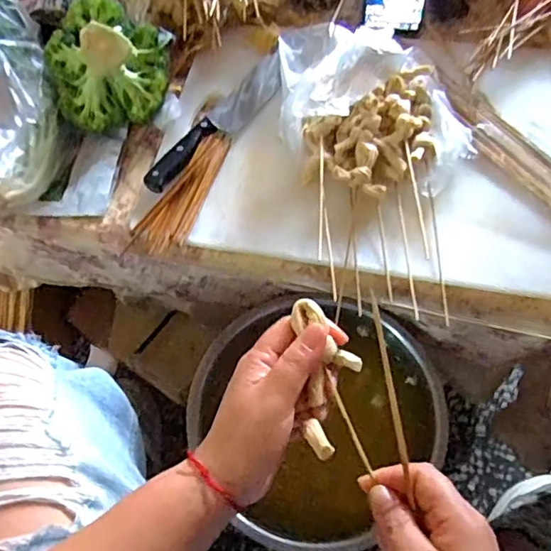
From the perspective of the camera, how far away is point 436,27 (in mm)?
682

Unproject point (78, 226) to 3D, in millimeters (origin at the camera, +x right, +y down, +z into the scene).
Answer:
(-207, -52, 582)

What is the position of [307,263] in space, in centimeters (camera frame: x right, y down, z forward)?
(3.1, -1.2, 54.2)

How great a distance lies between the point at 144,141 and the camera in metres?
0.626

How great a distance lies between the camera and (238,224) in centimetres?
55.8

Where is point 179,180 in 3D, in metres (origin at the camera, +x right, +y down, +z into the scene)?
(-0.101, -0.099, 0.578)

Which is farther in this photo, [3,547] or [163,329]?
[163,329]

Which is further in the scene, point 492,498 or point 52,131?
point 492,498

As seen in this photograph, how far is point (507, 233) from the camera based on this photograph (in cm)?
54.3

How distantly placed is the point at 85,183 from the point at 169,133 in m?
0.107

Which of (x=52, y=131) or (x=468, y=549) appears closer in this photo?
(x=468, y=549)

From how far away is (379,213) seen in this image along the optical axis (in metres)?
0.542

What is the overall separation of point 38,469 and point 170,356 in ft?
1.434

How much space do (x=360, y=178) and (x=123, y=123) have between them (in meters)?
0.275

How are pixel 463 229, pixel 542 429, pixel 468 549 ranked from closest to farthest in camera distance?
pixel 468 549
pixel 463 229
pixel 542 429

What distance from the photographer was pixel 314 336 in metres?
0.335

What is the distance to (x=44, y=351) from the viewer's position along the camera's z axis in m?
0.509

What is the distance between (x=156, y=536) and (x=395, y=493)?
0.455 ft

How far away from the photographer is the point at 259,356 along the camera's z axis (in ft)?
1.130

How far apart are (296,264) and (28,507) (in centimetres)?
30.6

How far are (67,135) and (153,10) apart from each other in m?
0.199

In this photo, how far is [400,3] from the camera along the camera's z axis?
66.4cm

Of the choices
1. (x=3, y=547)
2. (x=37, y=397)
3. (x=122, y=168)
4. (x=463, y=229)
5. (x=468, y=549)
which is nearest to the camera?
(x=468, y=549)
